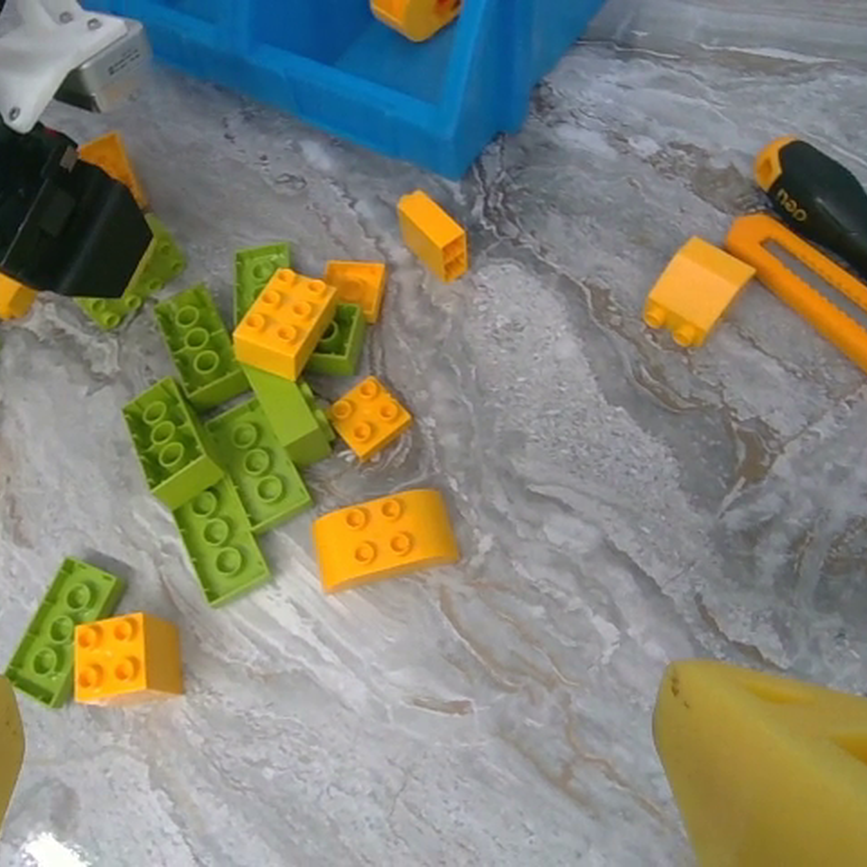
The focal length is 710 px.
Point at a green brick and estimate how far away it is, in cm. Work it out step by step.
Position in the image: (83, 595)
Edges: (31, 695), (97, 567)
Apparent span = √((97 − 31)² + (695 − 567)²) = 144 px
True span ≈ 6.4 cm
Distance from the camera = focal length × true span / apparent span = 710 × 6.4 / 144 = 31.6 cm
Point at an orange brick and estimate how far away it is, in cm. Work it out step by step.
Position in the image: (284, 324)
Edges: (258, 368), (310, 279)
Apparent span = √((310 − 258)² + (368 − 279)²) = 103 px
True span ≈ 4.9 cm
Distance from the camera = focal length × true span / apparent span = 710 × 4.9 / 103 = 33.8 cm
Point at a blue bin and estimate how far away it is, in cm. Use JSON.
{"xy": [304, 62], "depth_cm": 38.6}
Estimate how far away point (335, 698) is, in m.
0.302
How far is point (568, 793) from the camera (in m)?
0.270
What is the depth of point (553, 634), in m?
0.294
